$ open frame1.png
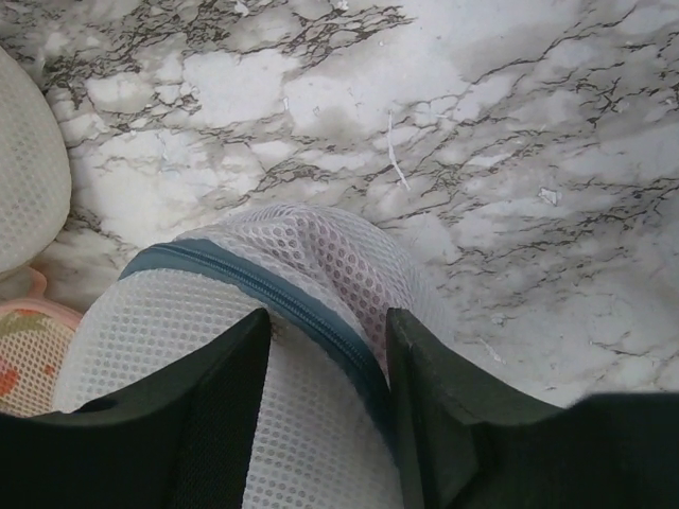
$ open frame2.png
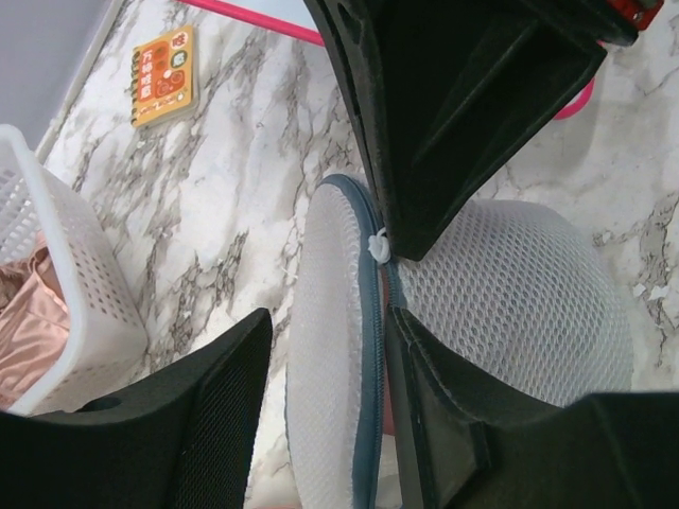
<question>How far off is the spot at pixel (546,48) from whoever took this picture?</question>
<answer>~11.7 cm.</answer>
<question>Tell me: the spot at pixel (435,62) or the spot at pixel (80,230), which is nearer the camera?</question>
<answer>The spot at pixel (435,62).</answer>
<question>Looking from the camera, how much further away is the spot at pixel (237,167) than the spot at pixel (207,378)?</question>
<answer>~34.1 cm.</answer>
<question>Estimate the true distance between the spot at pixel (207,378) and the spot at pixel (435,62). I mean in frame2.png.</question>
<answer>~9.3 cm.</answer>
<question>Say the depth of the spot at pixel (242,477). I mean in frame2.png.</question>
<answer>~11.2 cm.</answer>
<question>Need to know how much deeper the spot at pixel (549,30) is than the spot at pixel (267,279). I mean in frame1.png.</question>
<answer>~8.4 cm.</answer>
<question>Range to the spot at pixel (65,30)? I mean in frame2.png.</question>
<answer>~56.9 cm.</answer>
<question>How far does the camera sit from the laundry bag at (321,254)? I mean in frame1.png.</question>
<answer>~15.6 cm.</answer>
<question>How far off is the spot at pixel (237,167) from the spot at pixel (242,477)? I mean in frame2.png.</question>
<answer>~35.1 cm.</answer>
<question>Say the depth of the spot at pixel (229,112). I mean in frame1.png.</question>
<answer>~25.4 cm.</answer>
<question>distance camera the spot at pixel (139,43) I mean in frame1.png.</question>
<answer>~25.9 cm.</answer>
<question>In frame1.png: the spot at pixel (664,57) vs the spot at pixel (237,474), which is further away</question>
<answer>The spot at pixel (664,57).</answer>
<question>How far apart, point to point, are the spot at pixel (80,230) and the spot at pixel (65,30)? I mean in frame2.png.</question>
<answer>~31.3 cm.</answer>
